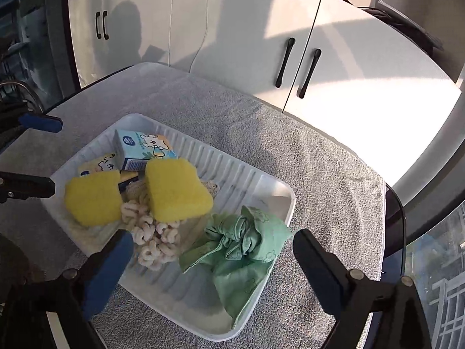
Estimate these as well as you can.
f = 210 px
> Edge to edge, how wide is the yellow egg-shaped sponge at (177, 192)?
Approximately 53 millimetres
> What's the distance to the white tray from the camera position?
Approximately 176 millimetres
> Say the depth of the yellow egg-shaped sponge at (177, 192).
Approximately 189 millimetres
